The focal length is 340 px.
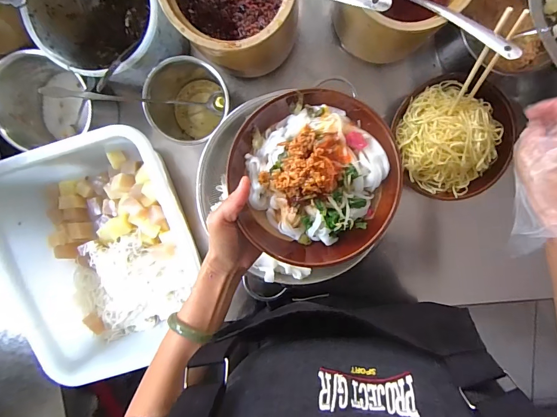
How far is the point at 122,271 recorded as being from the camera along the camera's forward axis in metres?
0.559

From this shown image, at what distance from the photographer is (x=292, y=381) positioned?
248 millimetres

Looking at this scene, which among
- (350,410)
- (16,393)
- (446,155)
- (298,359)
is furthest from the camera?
(16,393)

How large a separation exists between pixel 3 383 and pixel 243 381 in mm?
751

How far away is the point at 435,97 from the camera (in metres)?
0.479

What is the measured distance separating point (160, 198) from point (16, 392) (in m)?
0.605

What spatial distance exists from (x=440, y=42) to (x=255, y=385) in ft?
1.813

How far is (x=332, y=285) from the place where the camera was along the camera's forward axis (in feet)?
1.911

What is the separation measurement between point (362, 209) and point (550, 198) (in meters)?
0.200

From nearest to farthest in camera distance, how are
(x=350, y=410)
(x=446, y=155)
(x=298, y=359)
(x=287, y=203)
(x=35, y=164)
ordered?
1. (x=350, y=410)
2. (x=298, y=359)
3. (x=287, y=203)
4. (x=446, y=155)
5. (x=35, y=164)

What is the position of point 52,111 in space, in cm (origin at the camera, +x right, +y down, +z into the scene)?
(-35.8, -15.5, 57.4)

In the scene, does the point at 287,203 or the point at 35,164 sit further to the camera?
the point at 35,164

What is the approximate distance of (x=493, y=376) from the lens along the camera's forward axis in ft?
0.740

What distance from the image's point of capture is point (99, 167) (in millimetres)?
586

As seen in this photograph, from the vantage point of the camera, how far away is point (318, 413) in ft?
0.720

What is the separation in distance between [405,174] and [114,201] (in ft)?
1.506

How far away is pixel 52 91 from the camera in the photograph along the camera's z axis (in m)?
0.415

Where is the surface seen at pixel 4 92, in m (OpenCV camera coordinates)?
(-0.369, -0.157, 0.493)

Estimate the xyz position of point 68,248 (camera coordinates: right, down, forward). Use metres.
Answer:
(-0.342, 0.065, 0.586)

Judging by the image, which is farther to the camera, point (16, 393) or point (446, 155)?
point (16, 393)

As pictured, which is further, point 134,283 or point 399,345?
point 134,283

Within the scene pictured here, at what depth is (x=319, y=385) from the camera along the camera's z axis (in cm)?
24.0

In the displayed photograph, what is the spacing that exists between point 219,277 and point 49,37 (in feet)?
1.209
